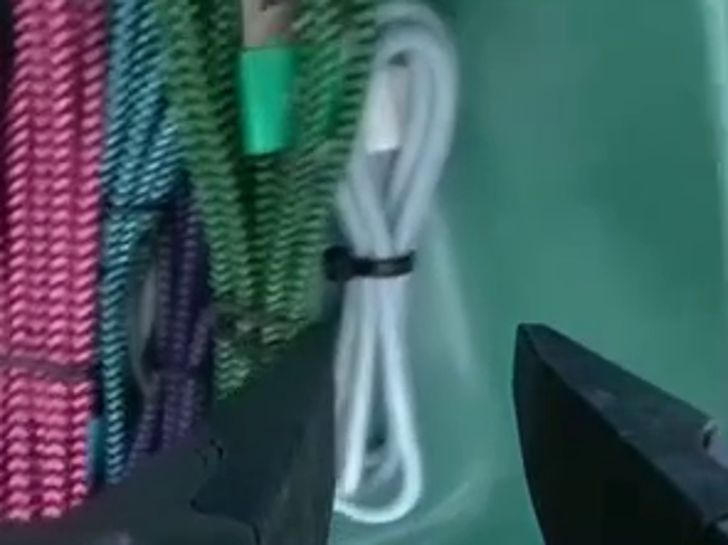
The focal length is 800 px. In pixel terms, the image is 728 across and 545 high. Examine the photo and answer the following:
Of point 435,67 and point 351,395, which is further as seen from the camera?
point 351,395

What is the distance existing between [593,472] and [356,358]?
0.291 feet

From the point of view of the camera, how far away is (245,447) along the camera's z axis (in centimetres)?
7.1

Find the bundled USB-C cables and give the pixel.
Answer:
(109,139)

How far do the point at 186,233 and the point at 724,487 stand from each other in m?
0.103

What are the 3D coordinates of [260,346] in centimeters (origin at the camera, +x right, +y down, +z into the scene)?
(-1.9, 1.3, 14.6)

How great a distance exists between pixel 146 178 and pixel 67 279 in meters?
0.021

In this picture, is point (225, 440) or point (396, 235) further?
point (396, 235)

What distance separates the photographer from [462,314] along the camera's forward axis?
182mm

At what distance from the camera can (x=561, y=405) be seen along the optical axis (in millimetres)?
89

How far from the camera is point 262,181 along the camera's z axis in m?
0.128

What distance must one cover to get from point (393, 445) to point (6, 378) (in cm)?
8.3

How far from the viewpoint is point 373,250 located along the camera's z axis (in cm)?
16.0

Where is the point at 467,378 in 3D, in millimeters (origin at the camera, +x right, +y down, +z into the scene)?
(24, 24, 189)

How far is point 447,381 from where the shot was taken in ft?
0.614

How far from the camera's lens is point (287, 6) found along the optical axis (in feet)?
0.358

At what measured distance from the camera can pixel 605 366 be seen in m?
0.093

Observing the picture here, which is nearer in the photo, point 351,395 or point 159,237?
point 159,237
